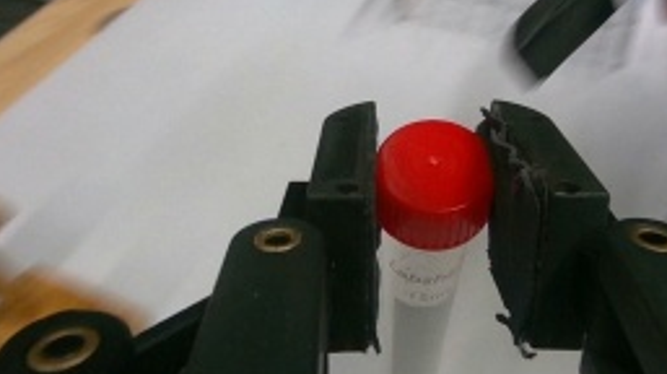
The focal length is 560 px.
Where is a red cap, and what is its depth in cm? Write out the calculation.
Position in the image: (434, 175)
Endpoints: (434, 120), (434, 248)
Apparent span = 248 - 120 = 128 px
Actual span ≈ 2.3 cm
Depth = focal length · actual span / apparent span = 560 · 2.3 / 128 = 10.1 cm
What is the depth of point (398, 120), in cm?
33.9
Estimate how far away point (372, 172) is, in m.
0.09
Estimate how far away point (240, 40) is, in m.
0.40
